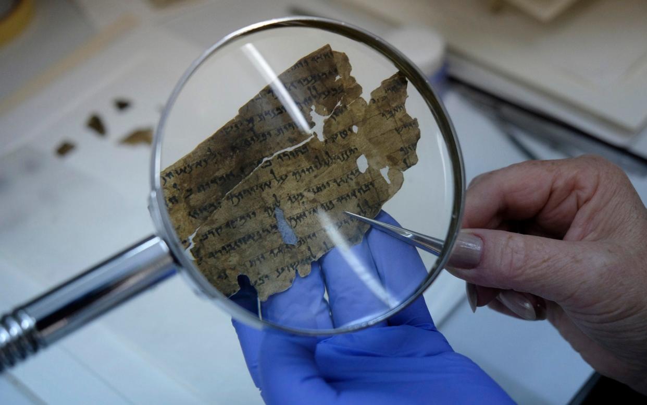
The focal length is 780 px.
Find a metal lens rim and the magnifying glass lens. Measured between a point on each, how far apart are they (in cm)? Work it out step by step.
Metal lens rim: pixel (419, 86), depth ≈ 25.3 cm
Magnifying glass lens: pixel (305, 178), depth ≈ 24.5 cm
Difference across the image ≈ 4.7 cm
Depth difference = 25.3 - 24.5 = 0.8 cm
Straight-line distance = √(difference across the image² + depth difference²) = √(4.7² + 0.8²) = 4.8 cm
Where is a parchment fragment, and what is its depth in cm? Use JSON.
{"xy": [291, 179], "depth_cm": 24.4}
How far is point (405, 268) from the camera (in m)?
0.249
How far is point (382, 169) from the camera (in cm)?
25.1
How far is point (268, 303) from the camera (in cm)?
23.8
